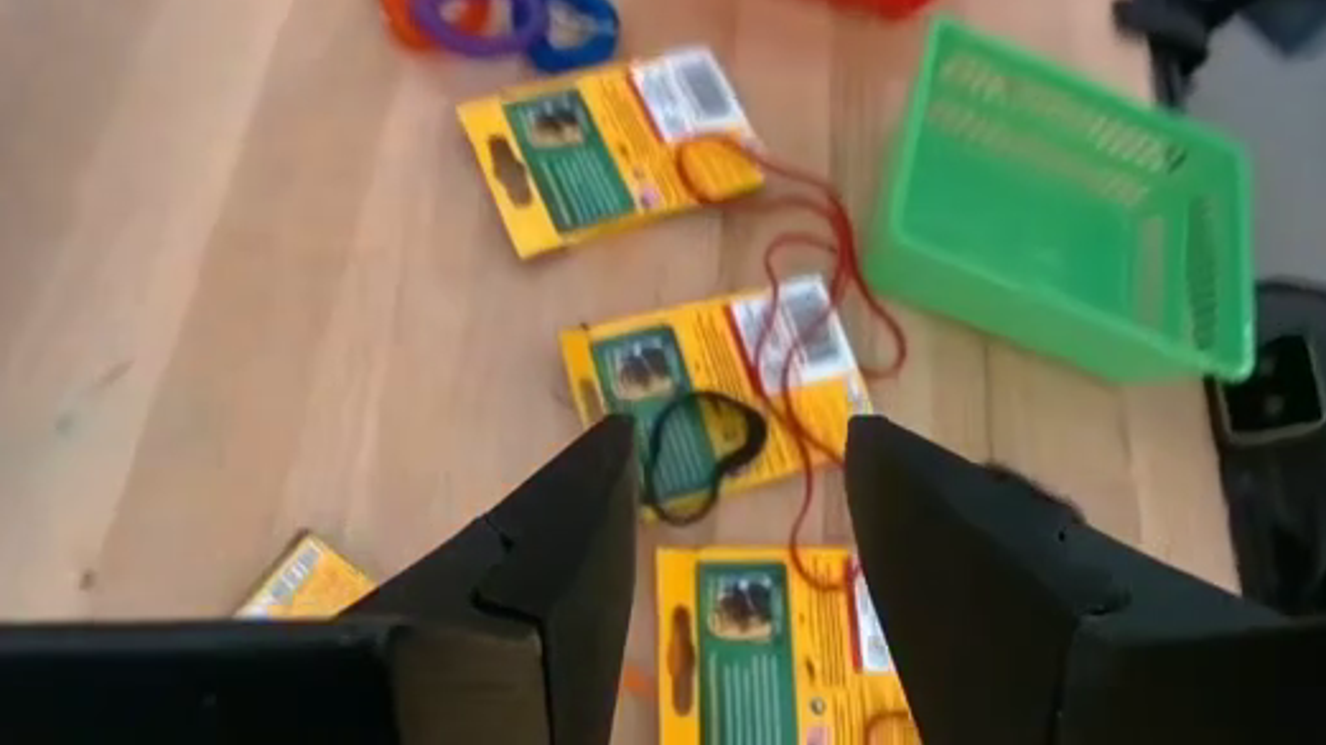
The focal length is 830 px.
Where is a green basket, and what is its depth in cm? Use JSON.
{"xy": [1062, 222], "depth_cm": 38.1}
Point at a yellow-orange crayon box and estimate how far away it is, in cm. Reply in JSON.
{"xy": [660, 354], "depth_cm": 30.2}
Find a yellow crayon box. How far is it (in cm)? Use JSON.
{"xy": [576, 136], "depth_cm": 32.7}
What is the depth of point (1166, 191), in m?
0.366
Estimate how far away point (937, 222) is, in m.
0.365
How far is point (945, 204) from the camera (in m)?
0.370
